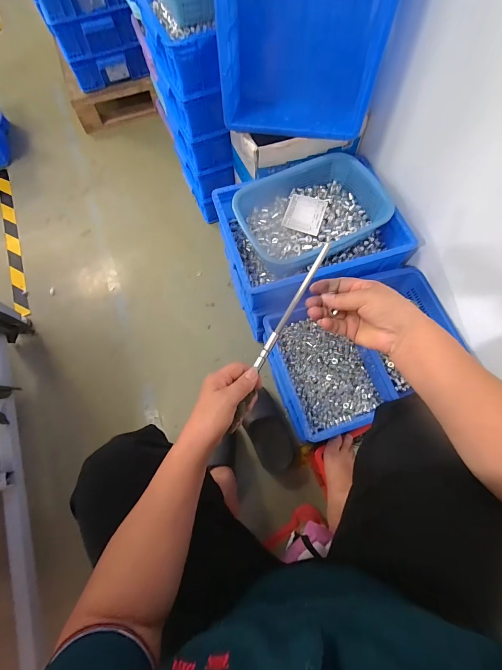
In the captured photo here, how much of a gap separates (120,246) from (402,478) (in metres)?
1.15

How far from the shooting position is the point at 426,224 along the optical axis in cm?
69.6

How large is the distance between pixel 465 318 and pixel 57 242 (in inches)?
51.00

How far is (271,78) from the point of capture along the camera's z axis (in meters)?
0.69

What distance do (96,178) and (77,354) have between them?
30.42 inches

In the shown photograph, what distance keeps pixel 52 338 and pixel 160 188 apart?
0.74m

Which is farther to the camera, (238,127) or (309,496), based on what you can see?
(309,496)

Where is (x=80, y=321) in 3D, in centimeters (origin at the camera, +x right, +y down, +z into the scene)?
(-52.9, -4.3, 93.6)

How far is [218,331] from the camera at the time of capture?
95.7cm

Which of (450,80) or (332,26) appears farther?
(332,26)

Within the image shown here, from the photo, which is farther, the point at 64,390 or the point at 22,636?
the point at 64,390

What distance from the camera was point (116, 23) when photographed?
1063 mm

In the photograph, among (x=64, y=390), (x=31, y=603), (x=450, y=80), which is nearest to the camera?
(x=450, y=80)

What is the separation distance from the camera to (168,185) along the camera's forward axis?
1.26m

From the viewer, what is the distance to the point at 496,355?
645 mm

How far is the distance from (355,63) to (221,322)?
2.291 ft

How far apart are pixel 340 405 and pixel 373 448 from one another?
27.2 centimetres

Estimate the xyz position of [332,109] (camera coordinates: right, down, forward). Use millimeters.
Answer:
(185, -512, 686)

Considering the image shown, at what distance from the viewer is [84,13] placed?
100.9 cm

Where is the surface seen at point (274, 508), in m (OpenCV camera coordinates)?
(0.059, 0.438, 0.762)

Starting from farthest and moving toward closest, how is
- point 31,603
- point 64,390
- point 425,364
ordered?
point 64,390 > point 31,603 > point 425,364

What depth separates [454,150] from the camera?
0.59 m

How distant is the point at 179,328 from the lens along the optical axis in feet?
3.14
